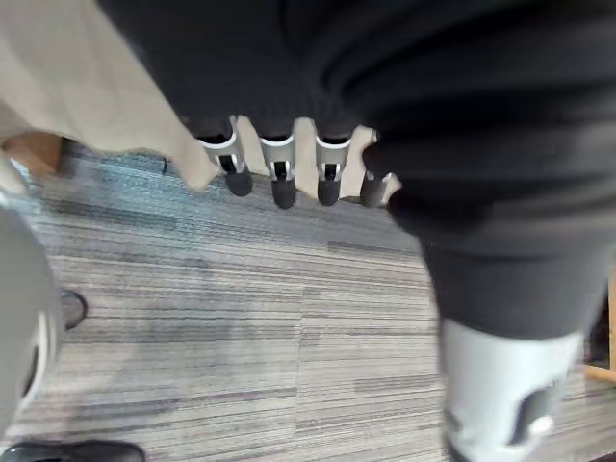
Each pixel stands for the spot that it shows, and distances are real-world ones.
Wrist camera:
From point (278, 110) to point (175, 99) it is 33 mm.
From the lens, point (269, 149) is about 151 mm away.
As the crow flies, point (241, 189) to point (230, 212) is 408 mm.
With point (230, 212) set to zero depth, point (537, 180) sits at -520 mm.
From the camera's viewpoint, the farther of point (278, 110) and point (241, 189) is point (241, 189).
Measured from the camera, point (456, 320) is 70 mm away.
